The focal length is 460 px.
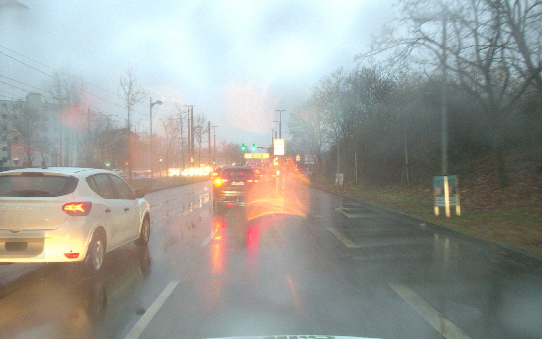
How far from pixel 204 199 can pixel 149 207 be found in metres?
8.41

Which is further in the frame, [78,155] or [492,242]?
[492,242]

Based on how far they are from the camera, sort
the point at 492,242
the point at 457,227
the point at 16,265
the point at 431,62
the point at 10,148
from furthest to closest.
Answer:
the point at 431,62
the point at 457,227
the point at 492,242
the point at 10,148
the point at 16,265

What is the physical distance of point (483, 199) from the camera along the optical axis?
16.9 meters

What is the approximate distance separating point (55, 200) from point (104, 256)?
1225 millimetres

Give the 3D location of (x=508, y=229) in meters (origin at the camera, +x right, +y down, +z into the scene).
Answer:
(5.29, 1.36, 10.36)

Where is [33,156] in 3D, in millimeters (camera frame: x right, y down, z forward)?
(-3039, -117, 5717)

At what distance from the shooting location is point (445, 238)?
1390 centimetres

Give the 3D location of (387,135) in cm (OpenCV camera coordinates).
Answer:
(1026, -269, 4176)

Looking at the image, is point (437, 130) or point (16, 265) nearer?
point (16, 265)

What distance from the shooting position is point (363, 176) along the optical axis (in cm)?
4133

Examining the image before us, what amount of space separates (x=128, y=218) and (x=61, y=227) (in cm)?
234

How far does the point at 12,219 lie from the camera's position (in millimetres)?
5254

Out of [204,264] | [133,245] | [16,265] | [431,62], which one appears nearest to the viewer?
[16,265]

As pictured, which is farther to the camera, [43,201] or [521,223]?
[521,223]

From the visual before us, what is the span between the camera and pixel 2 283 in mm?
5174

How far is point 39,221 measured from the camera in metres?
5.28

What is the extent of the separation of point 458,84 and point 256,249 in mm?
9849

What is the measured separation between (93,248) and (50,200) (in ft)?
3.43

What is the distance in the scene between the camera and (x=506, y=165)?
17.8 metres

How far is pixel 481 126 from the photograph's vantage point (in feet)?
88.2

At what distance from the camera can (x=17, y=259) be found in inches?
206

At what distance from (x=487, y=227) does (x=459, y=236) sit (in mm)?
821
